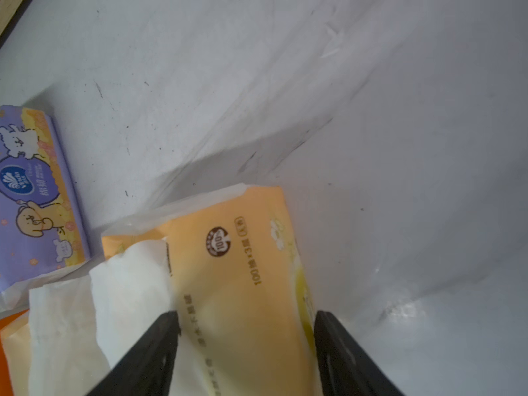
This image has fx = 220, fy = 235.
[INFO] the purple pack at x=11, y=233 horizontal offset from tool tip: Left: 6.5 inches
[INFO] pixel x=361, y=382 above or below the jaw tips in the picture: Below
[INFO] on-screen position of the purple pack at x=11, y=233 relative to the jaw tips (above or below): Above
